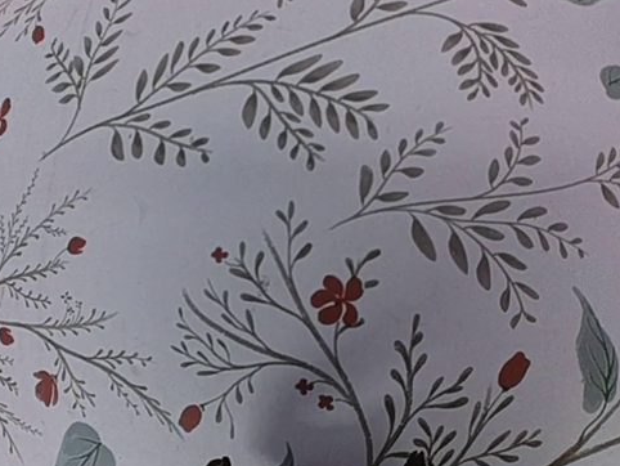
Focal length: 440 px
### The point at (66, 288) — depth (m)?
I'd say 0.119 m.

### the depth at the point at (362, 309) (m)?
Its depth is about 0.105 m.

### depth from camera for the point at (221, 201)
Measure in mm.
Depth: 114 mm.

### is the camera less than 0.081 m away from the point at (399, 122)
nope

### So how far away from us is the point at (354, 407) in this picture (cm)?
The point at (354, 407) sits about 10.1 cm away.

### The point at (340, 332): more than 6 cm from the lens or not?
yep

